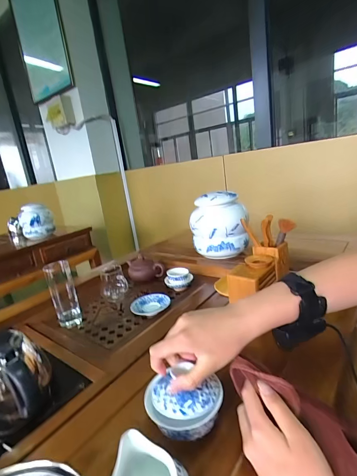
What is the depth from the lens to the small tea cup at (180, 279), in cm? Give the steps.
Edges: (164, 279), (193, 279)
Real span parallel to the image plane ≈ 8.8 cm
Span in the image = 193 - 164 = 29 px
Focal length ≈ 270 px
Depth = focal length · real span / span in the image = 270 · 8.8 / 29 = 81.9 cm
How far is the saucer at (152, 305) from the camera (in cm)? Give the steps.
Edges: (131, 311), (170, 298)
Real span parallel to the image plane ≈ 11.2 cm
Span in the image = √((170 - 131)² + (311 - 298)²) = 41 px
Depth = focal length · real span / span in the image = 270 · 11.2 / 41 = 73.8 cm
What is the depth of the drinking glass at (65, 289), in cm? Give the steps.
Edges: (55, 261), (73, 327)
Real span parallel to the image plane ≈ 18.3 cm
Span in the image = √((73 - 55)² + (327 - 261)²) = 68 px
Depth = focal length · real span / span in the image = 270 · 18.3 / 68 = 72.7 cm
